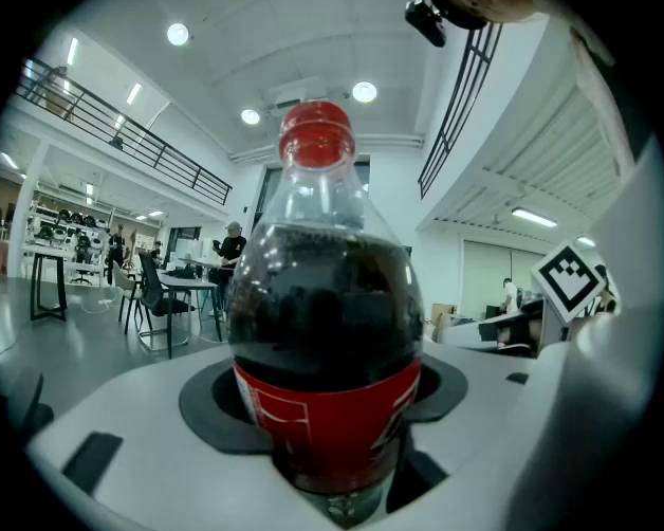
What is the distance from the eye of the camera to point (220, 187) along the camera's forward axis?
4.35 m

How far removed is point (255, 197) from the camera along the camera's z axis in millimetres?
4635

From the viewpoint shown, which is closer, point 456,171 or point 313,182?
point 313,182

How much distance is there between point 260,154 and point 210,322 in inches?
205.00

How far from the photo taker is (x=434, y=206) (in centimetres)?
260.8

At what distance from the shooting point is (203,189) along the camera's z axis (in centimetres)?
376.1

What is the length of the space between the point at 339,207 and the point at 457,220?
467.8cm

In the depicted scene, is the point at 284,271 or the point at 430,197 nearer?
the point at 284,271

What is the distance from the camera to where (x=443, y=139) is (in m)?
2.03

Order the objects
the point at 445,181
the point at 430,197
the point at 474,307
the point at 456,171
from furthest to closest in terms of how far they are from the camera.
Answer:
1. the point at 474,307
2. the point at 430,197
3. the point at 445,181
4. the point at 456,171

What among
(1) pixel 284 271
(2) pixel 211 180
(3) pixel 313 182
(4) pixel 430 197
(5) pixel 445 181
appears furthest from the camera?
(2) pixel 211 180

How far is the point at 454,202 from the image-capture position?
7.513ft

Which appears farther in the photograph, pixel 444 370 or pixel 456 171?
pixel 456 171

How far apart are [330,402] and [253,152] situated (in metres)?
6.32

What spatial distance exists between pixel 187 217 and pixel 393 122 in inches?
274.22

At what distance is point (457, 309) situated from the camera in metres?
3.33

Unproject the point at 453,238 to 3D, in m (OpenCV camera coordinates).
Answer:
(3.070, -0.673, 3.464)

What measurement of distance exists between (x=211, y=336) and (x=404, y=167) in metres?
5.46

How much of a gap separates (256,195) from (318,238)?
5674 mm

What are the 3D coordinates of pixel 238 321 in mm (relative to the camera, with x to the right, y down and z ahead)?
(-55, 33, 83)

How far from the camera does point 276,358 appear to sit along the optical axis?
71mm

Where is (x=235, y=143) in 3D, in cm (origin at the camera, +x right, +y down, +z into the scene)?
(-336.3, -427.4, 419.4)

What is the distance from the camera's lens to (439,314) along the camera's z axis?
3010mm
